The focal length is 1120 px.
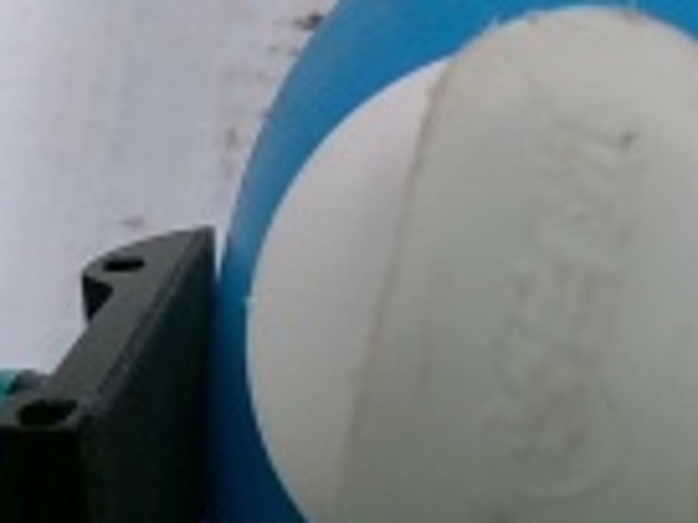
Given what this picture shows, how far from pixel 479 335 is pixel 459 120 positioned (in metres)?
0.014

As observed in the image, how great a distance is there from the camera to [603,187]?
0.071 meters

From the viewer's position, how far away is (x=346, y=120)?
0.269ft

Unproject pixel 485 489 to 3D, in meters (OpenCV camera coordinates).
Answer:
(0.009, 0.015, 0.074)

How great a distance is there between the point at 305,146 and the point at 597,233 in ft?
0.082

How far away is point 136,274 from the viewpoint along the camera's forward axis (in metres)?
0.099

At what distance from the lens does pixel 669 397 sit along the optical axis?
0.237 ft

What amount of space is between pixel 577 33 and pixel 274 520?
0.045 meters

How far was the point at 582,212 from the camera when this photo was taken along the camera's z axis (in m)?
0.071

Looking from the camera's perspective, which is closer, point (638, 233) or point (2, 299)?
point (638, 233)

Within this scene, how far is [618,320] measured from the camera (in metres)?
0.072

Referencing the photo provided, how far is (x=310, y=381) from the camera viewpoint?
0.078 m

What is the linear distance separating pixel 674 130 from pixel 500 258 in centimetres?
1.4

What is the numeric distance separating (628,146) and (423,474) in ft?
0.084

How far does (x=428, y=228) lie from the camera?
0.073m

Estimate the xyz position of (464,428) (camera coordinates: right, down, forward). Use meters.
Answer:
(0.008, 0.011, 0.074)

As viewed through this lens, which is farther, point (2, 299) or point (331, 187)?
point (2, 299)

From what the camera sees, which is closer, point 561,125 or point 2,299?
point 561,125

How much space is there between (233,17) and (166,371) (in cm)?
32.6

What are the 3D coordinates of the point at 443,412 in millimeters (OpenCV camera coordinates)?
(6, 10, 74)

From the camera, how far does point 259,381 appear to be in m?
0.080
